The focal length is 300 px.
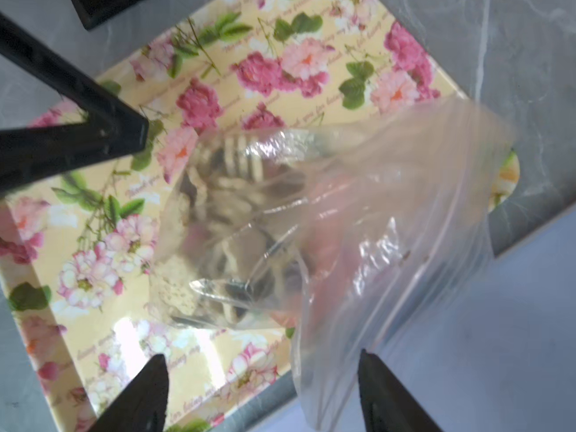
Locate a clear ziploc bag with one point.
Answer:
(378, 218)

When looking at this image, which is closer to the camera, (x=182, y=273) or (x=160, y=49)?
(x=182, y=273)

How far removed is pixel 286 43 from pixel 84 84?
0.148 metres

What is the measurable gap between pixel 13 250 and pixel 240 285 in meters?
0.161

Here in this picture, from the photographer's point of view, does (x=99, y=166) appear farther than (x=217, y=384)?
Yes

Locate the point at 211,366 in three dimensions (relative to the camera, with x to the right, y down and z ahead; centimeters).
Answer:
(-4.6, 8.2, 17.5)

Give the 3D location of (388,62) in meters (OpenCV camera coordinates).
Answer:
(0.068, -0.099, 0.207)

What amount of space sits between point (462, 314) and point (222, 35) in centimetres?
23.3

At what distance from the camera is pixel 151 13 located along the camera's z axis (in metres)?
0.218

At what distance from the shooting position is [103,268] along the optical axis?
7.18 inches

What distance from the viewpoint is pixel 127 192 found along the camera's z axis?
19.0 cm

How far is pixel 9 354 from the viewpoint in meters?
0.178

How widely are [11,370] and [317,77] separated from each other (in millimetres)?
266

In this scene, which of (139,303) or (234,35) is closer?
(139,303)

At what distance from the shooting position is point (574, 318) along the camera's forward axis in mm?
181

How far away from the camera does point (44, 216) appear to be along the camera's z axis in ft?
0.618

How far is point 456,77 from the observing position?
0.688 feet

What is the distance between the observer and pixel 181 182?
0.157 metres
